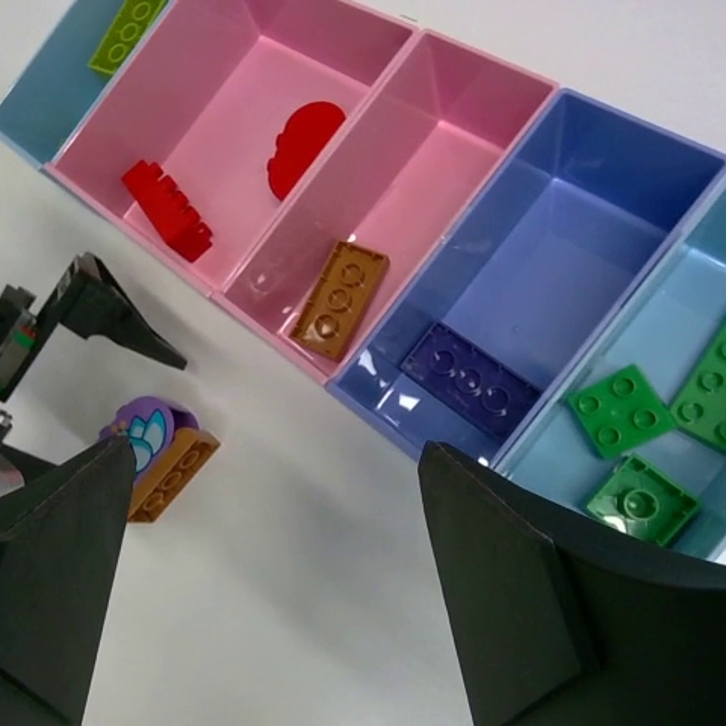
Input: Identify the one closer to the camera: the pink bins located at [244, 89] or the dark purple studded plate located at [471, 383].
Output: the dark purple studded plate
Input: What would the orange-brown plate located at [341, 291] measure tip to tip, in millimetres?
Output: 64 millimetres
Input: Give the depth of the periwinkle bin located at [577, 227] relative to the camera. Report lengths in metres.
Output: 0.303 metres
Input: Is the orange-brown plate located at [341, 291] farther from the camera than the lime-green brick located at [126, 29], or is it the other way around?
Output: the lime-green brick
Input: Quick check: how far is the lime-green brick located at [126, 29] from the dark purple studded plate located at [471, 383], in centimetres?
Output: 31.6 centimetres
